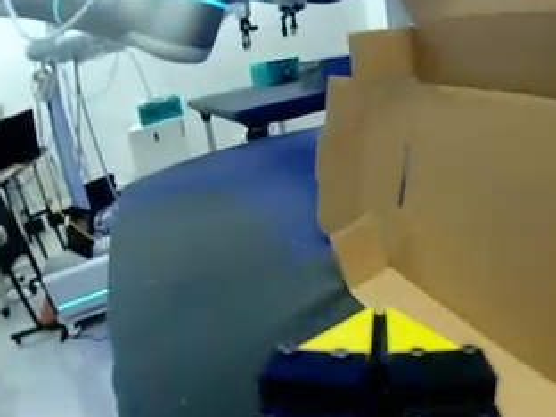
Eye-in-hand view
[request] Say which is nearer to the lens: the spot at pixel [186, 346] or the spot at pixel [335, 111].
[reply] spot at pixel [186, 346]
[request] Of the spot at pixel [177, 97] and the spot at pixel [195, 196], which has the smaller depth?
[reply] spot at pixel [195, 196]
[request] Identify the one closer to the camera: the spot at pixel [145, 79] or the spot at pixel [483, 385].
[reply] spot at pixel [483, 385]
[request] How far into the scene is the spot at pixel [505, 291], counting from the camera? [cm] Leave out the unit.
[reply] 17
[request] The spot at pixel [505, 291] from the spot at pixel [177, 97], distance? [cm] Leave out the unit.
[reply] 279
